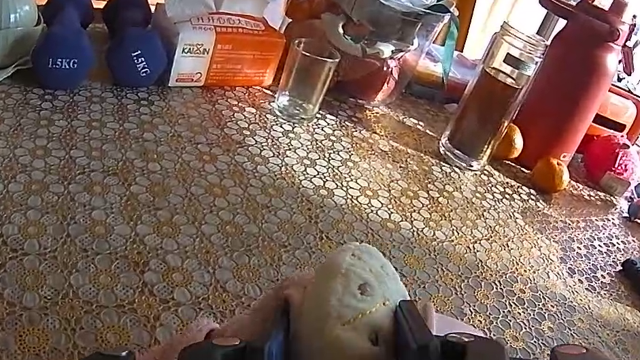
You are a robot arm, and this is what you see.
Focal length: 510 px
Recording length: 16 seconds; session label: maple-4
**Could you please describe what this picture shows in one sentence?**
A gripper's black jaws are on either side of a pale, rounded object at the edge of a sunlit table with a flower-patterned cloth, with various household items standing along the far side.

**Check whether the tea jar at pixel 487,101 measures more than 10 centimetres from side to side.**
no

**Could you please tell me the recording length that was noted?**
The recording length is 16 seconds.

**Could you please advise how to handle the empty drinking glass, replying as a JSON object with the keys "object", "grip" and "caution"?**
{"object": "empty drinking glass", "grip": "hold it gently around the sides and keep it upright", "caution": "avoid squeezing hard or knocking it, as glass can break"}

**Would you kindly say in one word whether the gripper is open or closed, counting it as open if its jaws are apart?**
Open

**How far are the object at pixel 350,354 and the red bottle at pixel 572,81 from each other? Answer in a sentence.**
Between the object at pixel 350,354 and the red bottle at pixel 572,81, the distance is 59.4 centimetres.

